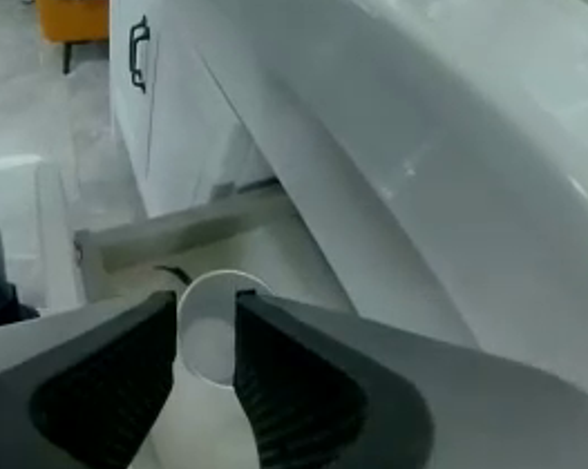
Please report the distance between the lens and the surface at (394, 195). Report lengths in inches. Roughly is fine.
4 in
Depth of the surface at (43, 85) from the viewer, in inches? Roughly is fine.
35 in
Estimate the distance from the camera to the surface at (390, 41). Report lengths in inches. Roughly is fine.
3 in
I want to know how far the surface at (253, 115) is from the camera. Report lengths in inches. Roughly is fine.
9 in
